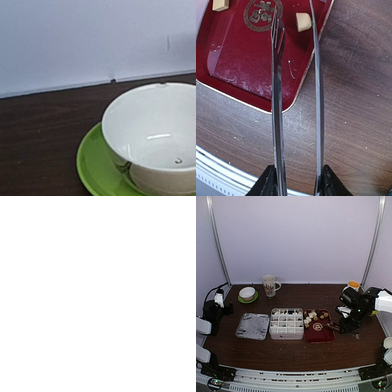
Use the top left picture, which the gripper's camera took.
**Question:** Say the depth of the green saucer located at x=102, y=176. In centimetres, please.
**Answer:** around 29.8 cm

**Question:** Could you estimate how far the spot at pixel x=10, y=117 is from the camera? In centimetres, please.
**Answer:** around 42.5 cm

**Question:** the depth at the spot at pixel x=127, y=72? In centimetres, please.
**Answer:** around 50.3 cm

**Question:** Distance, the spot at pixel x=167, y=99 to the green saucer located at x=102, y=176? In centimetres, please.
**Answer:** around 9.6 cm

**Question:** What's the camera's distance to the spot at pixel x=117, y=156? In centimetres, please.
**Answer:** around 24.3 cm

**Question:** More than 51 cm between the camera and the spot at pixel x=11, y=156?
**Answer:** no

